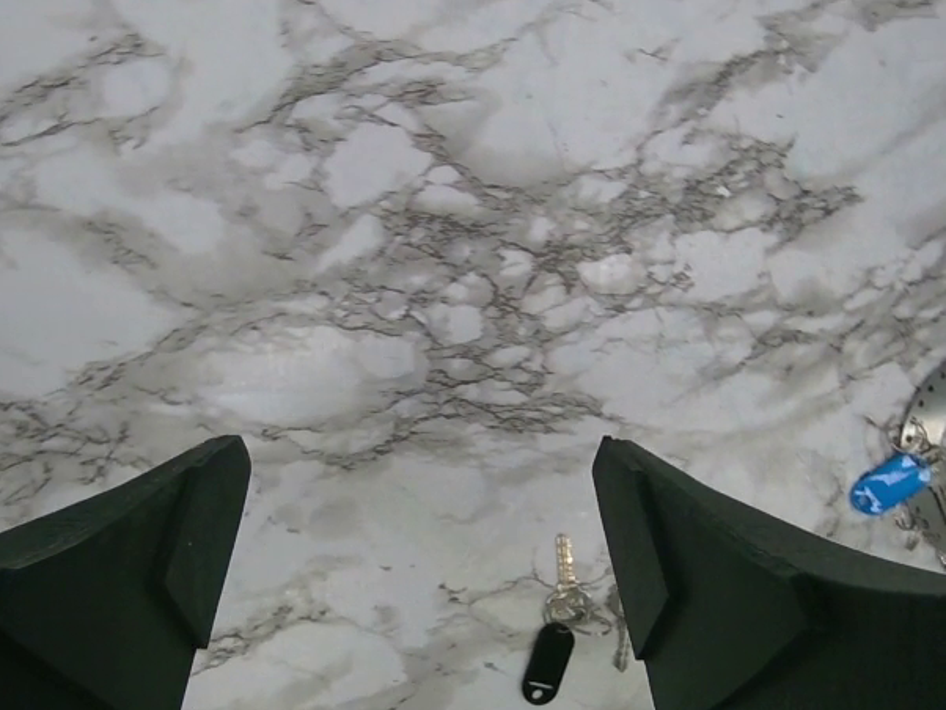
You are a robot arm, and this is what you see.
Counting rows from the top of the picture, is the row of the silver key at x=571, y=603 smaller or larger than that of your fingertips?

The row number is larger for the silver key at x=571, y=603.

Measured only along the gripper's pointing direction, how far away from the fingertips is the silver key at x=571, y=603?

1.7 inches in the pointing direction.

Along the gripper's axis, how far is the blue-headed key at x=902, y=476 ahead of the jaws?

I'd say 4.3 inches.

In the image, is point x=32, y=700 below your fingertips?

Yes.

